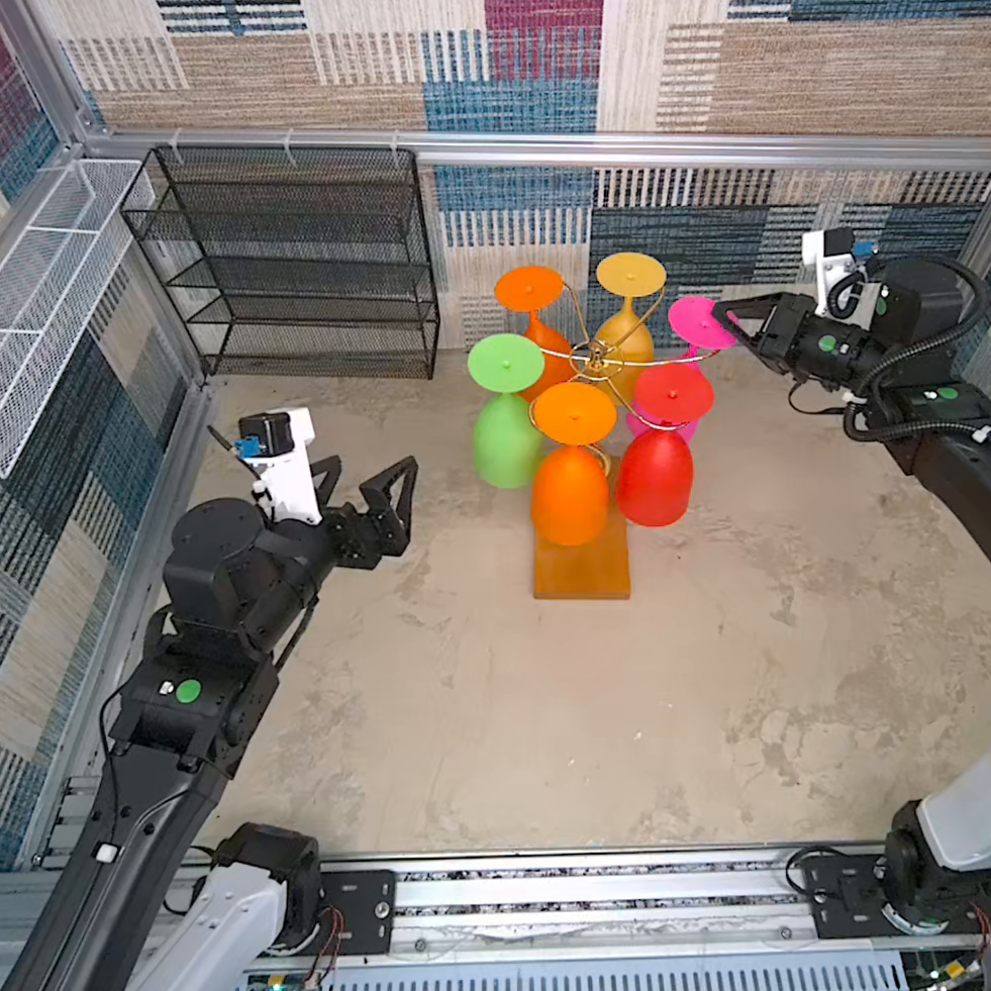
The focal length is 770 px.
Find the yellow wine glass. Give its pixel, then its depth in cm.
(627, 349), 89.9 cm
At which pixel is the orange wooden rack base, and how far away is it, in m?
(600, 570), 0.970 m
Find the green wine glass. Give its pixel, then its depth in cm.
(505, 366), 75.2 cm
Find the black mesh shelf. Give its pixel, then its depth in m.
(278, 262), 1.126 m
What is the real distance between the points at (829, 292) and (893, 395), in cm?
13.3
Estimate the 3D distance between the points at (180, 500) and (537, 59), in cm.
75.9
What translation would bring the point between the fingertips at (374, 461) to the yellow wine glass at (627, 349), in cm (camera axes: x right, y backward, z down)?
25.5, -19.9, -12.3
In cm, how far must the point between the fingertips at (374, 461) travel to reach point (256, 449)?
14.1
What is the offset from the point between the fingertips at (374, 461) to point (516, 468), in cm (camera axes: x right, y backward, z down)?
12.7, -12.4, 1.3
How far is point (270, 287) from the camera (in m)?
1.16
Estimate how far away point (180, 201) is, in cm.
99.9
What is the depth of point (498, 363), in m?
0.75
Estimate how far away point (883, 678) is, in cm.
89.9
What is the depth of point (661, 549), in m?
1.01
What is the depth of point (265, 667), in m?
0.52
